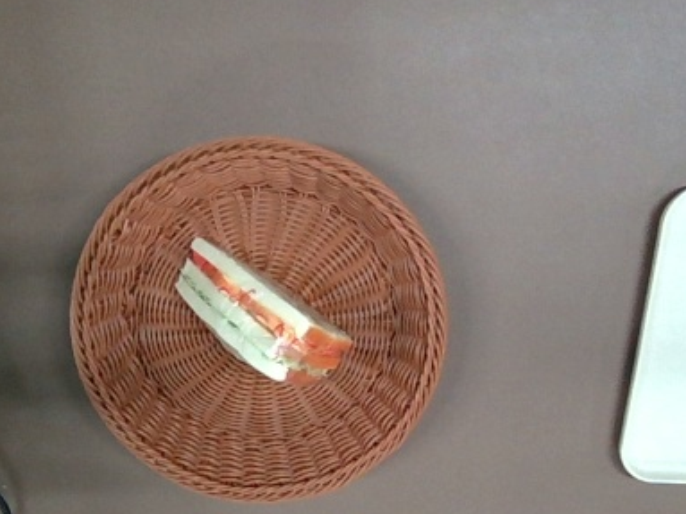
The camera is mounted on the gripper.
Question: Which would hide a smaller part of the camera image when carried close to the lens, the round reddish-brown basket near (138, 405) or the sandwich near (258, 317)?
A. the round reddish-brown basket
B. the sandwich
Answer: B

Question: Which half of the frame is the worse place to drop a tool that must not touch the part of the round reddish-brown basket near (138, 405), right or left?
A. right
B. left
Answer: B

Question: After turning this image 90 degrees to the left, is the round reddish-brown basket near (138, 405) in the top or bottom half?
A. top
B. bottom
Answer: B

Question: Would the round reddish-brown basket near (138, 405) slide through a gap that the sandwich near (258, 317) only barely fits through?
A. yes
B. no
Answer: B

